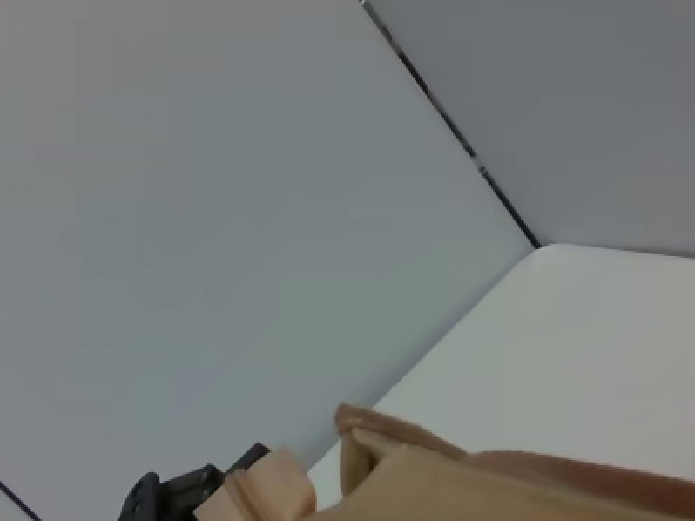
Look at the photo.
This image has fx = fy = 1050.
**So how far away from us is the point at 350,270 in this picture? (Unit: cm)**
76.8 cm

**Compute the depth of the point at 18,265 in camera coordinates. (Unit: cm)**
67.7 cm

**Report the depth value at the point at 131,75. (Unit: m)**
0.691 m

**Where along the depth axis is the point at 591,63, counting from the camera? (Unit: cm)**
58.7 cm

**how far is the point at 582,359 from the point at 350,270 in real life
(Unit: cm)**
19.4 cm

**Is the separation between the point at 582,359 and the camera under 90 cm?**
yep

